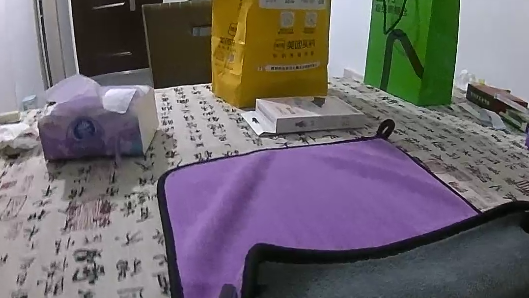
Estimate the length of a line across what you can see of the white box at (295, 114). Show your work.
Real size ≈ 16.7 cm
Endpoints: (244, 117), (360, 112)
Apparent size = √((360 - 244)² + (117 - 112)²) = 116 px
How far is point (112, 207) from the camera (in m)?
0.326
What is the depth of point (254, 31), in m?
0.499
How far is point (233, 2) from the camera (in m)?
0.529
